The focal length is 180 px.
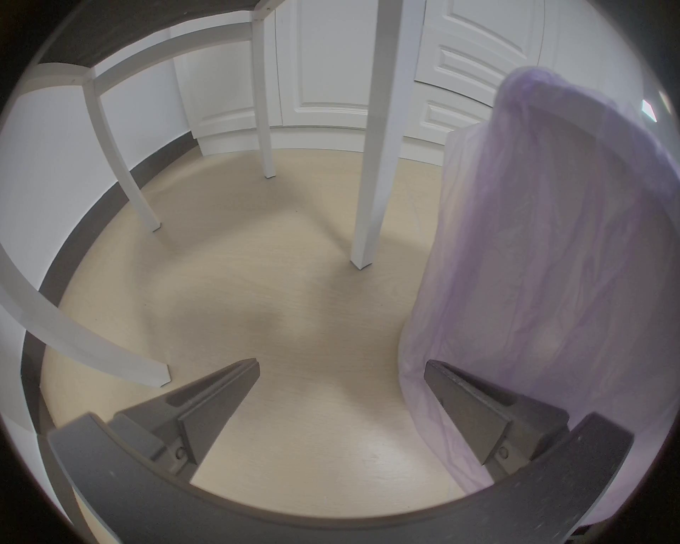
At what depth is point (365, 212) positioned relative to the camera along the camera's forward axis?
199 mm

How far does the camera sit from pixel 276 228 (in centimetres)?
32.5

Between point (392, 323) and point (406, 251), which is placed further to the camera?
point (406, 251)

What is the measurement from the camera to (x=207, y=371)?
17.7 centimetres

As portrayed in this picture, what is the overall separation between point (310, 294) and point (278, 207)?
225mm

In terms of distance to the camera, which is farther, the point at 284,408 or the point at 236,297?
the point at 236,297

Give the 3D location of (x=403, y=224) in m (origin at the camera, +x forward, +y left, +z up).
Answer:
(0.351, -0.129, 0.097)

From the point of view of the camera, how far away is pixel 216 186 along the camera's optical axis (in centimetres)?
43.0

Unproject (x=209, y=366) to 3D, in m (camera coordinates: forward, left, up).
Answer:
(0.181, 0.160, -0.115)

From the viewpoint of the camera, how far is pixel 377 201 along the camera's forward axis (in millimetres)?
182

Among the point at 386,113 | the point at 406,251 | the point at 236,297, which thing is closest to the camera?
the point at 386,113

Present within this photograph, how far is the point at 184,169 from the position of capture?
52.3 cm

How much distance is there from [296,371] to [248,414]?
0.245ft

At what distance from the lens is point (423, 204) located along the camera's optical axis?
40.0 cm

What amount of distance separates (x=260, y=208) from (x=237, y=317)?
0.25m

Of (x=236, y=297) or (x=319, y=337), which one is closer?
(x=319, y=337)

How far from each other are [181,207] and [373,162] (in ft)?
1.66

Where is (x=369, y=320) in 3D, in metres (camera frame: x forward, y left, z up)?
(0.231, -0.038, -0.062)

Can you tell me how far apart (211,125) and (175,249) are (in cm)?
56.3

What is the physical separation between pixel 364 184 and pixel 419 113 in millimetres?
530

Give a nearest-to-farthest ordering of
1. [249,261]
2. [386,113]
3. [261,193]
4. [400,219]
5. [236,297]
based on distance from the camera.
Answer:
[386,113]
[236,297]
[249,261]
[400,219]
[261,193]

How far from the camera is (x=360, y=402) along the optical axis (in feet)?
0.57

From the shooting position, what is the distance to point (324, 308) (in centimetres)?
23.8
